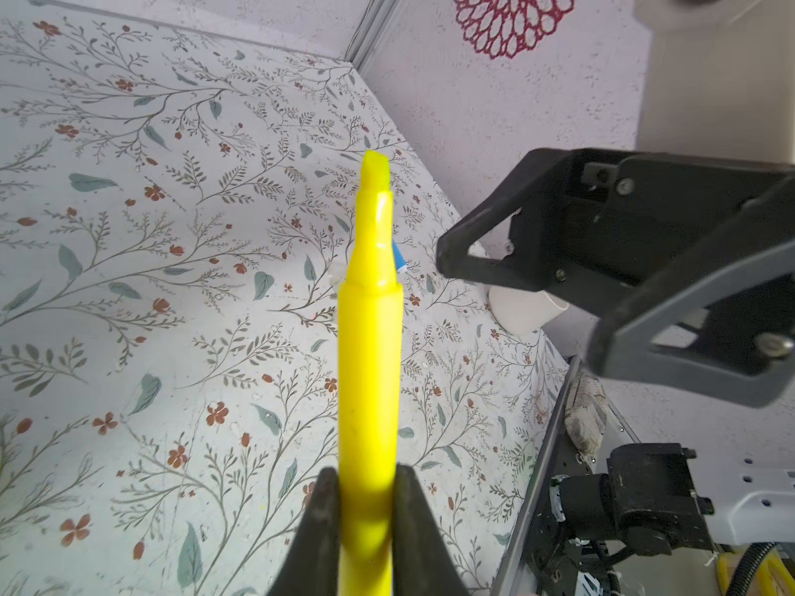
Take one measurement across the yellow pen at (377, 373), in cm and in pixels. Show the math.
Real size ≈ 1.3 cm
Opposite edges: (339, 373), (399, 373)
Size in pixels = 399 − 339 = 60 px
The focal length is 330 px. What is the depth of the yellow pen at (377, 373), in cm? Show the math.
Depth = focal length × real size ÷ size in pixels = 330 × 1.3 ÷ 60 = 7.2 cm
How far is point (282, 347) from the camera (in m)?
0.303
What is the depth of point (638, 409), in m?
0.625
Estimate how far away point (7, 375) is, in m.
0.197
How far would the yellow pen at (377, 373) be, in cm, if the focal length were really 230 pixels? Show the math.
Depth = focal length × real size ÷ size in pixels = 230 × 1.3 ÷ 60 = 5.0 cm
